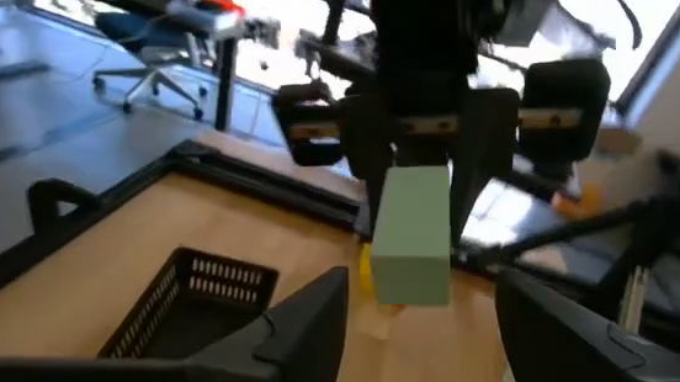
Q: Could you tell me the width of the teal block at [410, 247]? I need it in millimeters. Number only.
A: 26
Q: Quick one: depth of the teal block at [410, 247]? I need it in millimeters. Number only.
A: 134
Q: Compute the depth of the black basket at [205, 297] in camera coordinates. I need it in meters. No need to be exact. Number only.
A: 0.45
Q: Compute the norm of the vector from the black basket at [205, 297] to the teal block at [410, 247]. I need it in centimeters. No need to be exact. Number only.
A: 39
